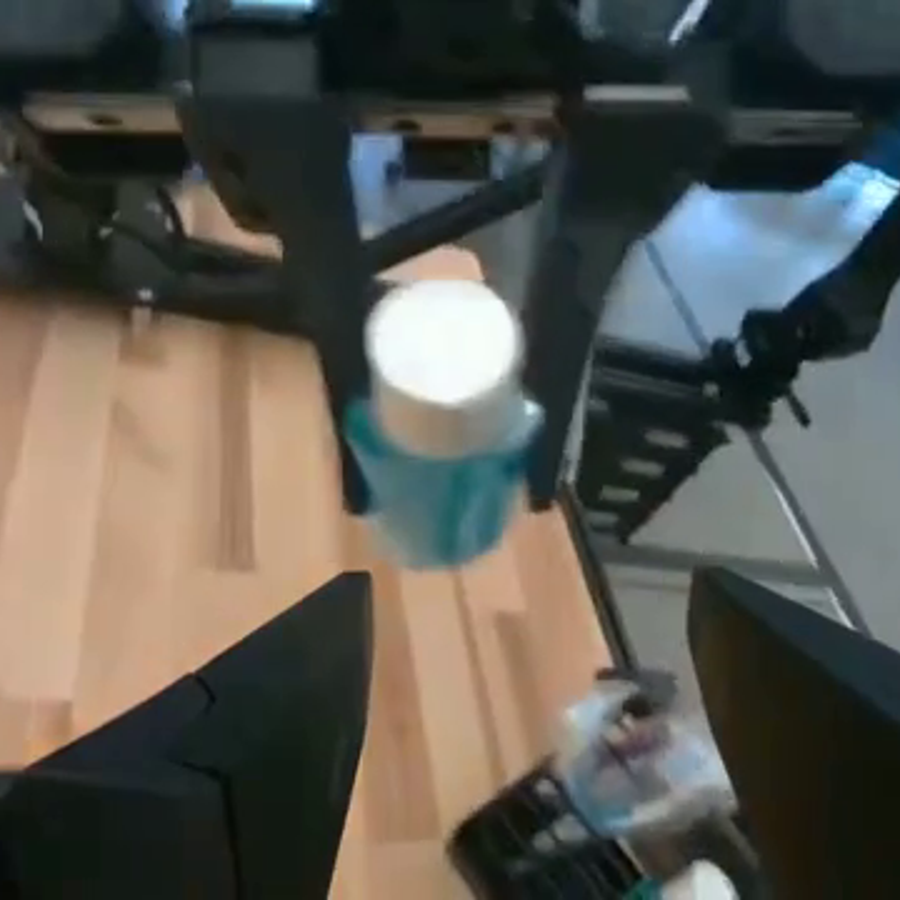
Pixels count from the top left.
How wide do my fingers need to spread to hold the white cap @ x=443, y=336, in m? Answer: 0.021 m
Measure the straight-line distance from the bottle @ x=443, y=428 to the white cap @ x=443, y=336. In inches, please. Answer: 0.5 in
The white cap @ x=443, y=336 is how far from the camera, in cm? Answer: 11.8 cm
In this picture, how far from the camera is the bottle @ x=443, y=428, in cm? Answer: 12.1 cm
